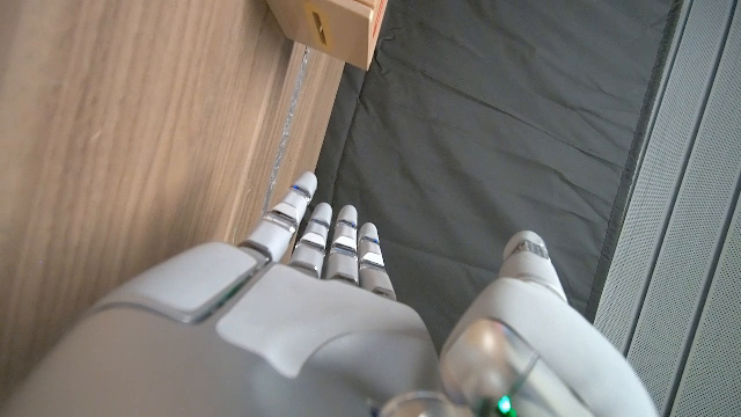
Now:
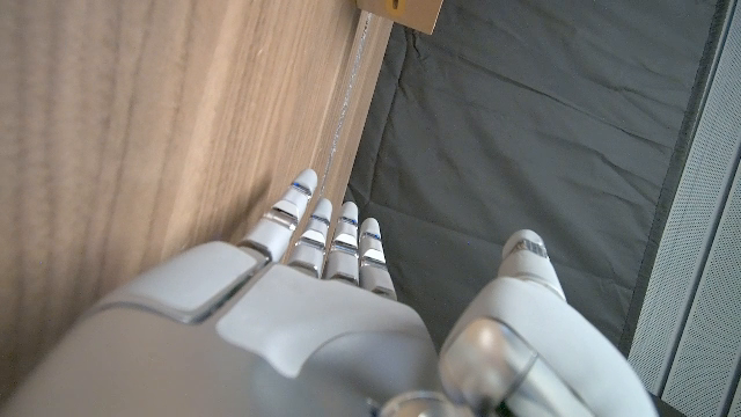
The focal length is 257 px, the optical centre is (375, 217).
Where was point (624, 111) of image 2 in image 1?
[580, 131]
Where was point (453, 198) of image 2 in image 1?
[415, 217]
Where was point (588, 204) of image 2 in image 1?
[546, 221]
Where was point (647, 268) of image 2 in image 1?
[600, 281]
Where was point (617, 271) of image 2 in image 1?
[573, 286]
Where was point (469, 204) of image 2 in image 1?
[431, 222]
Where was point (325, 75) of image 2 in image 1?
[242, 117]
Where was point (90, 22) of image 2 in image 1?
out of view
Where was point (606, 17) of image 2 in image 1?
[563, 38]
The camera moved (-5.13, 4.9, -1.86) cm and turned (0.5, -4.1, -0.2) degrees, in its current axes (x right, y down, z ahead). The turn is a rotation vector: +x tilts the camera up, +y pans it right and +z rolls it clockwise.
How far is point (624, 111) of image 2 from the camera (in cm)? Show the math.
Match in image 1: (580, 131)
Lens distortion: small, but non-square pixels can throw off triangulation
Estimated depth ≈ 67.6 cm
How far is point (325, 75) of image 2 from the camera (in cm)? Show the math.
Match in image 1: (242, 117)
Lens distortion: small, but non-square pixels can throw off triangulation
Estimated depth ≈ 25.2 cm
